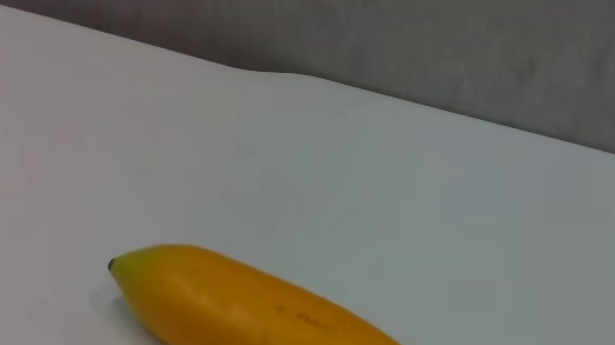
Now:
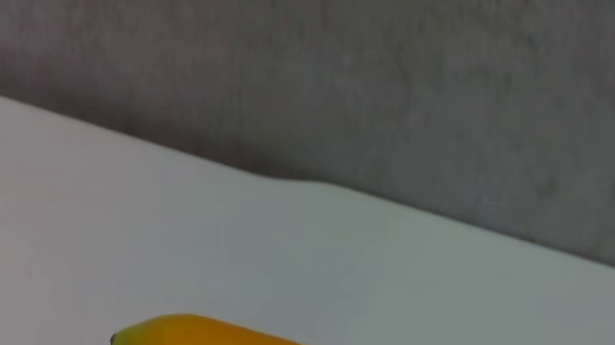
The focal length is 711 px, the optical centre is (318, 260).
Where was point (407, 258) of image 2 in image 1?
[384, 143]
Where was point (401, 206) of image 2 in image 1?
[379, 95]
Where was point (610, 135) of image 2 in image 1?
[589, 8]
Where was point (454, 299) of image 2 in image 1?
[431, 180]
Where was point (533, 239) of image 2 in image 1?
[512, 124]
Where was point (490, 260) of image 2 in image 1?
[469, 145]
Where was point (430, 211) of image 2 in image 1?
[409, 99]
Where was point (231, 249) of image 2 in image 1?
[205, 135]
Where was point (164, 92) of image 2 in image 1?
out of view
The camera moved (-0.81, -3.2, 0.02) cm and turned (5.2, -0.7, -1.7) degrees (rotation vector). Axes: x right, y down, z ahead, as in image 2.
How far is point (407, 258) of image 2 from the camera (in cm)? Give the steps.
Same point in image 1: (384, 143)
Lens distortion: small
Without the rotation = (384, 143) rotated by (-5.2, 0.7, 1.7) degrees = (394, 210)
Parallax in y = 210 - 258 = -48 px
Pixels from centre = 210 - 260 = -50 px
Depth = (focal length × move down - pixels from centre × move ahead) / parallax = (711 × (-3.2) - (-50) × 0.02) / (-48) = (-2275.2 - (-1)) / (-48) = -2274.2 / (-48) = 47.4 cm
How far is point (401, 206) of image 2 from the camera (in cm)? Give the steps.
Same point in image 1: (379, 95)
Lens distortion: small
Without the rotation = (379, 95) rotated by (-5.2, 0.7, 1.7) degrees = (391, 164)
Parallax in y = 164 - 206 = -42 px
Pixels from centre = 164 - 260 = -96 px
Depth = (focal length × move down - pixels from centre × move ahead) / parallax = (711 × (-3.2) - (-96) × 0.02) / (-42) = (-2275.2 - (-1.92)) / (-42) = -2273.28 / (-42) = 54.1 cm
